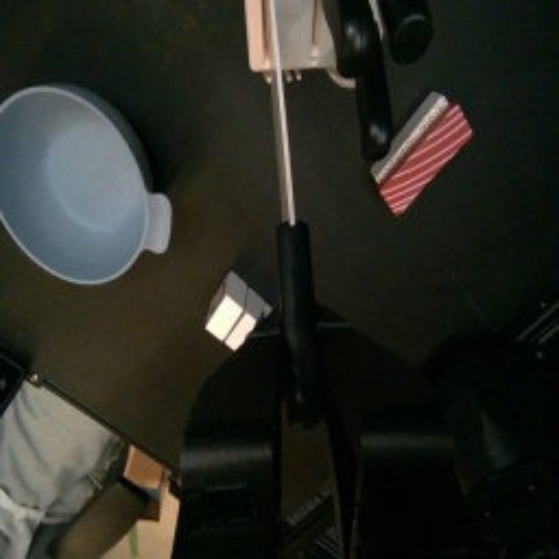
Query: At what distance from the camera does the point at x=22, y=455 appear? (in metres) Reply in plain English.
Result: Measured from the camera, the point at x=22, y=455 is 0.588 meters away.
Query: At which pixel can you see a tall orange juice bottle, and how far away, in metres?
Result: I can't spot any tall orange juice bottle.
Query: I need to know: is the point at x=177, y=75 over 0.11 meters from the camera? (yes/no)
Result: Yes
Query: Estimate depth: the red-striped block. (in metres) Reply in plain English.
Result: The camera is separated from the red-striped block by 0.280 meters.
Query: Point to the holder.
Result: x=298, y=33
